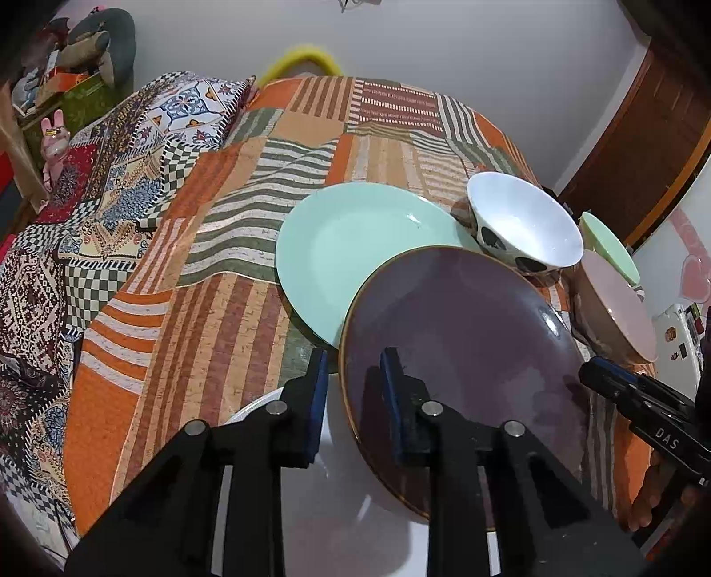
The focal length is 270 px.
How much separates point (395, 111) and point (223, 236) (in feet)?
1.601

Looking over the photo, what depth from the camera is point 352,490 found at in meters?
0.119

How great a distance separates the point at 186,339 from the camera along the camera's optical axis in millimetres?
161

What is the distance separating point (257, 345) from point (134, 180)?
1.421ft

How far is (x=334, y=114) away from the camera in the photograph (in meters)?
0.465

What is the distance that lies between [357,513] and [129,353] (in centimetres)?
21.2

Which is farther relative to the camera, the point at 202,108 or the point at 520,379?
the point at 202,108

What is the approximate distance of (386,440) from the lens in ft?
0.353

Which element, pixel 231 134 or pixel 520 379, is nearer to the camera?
pixel 520 379

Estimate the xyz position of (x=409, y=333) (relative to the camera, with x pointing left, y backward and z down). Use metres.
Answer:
(-0.030, -0.154, 0.027)

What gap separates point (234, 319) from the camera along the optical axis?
0.167 m

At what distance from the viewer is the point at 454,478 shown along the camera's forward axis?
0.051 meters

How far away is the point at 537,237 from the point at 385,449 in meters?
0.293

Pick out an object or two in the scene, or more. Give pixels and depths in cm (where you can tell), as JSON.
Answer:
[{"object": "patchwork cloth", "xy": [213, 320], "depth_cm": 16.3}, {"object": "white plate", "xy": [338, 524]}, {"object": "purple plate", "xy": [462, 355], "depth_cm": 16.2}, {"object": "mint-green plate", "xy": [356, 249], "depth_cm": 22.5}]

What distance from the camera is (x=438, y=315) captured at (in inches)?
6.64

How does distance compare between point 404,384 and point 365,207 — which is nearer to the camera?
point 404,384

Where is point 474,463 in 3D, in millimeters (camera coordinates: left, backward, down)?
(-30, -54, 45)

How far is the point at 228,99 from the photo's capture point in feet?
1.358
